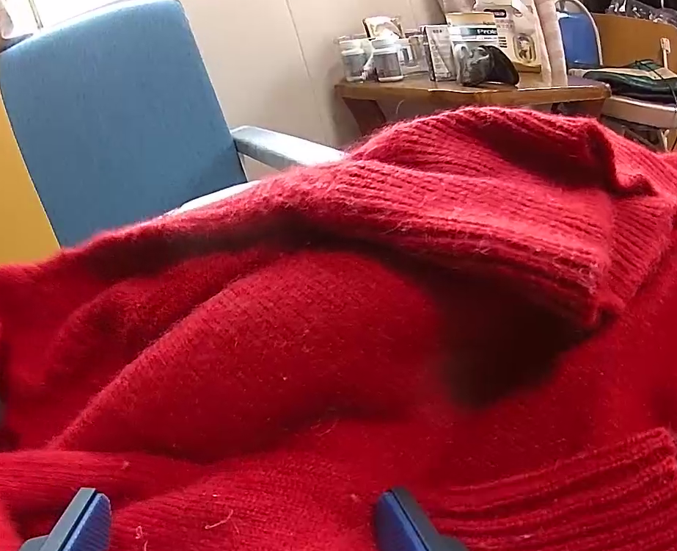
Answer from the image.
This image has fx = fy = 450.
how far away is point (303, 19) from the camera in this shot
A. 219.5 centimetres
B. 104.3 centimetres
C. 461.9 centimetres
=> B.
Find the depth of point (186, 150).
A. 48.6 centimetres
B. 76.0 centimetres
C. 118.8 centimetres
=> B.
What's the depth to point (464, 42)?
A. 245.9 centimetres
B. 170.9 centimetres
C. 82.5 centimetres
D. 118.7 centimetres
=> C.
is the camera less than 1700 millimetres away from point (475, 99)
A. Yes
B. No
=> A.
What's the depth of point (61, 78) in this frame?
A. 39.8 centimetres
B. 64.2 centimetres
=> B.
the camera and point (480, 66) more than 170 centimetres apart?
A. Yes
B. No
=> B.
